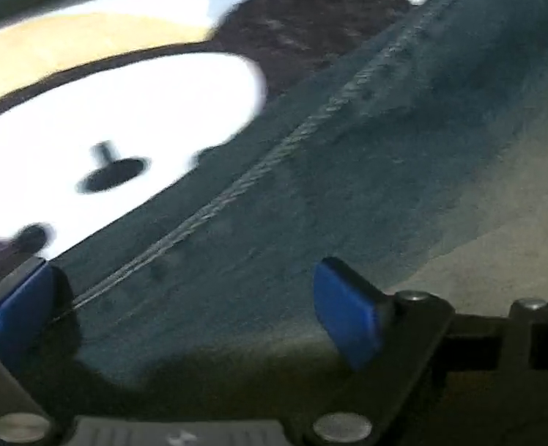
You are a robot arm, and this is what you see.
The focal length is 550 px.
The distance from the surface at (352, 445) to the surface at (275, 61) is 6 inches.
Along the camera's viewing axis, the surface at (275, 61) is 8 inches out.
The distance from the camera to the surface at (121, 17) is 8 inches.
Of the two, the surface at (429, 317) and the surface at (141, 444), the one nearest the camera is the surface at (141, 444).
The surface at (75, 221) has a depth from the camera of 7 inches.
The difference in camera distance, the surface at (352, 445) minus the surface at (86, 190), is -4 inches.
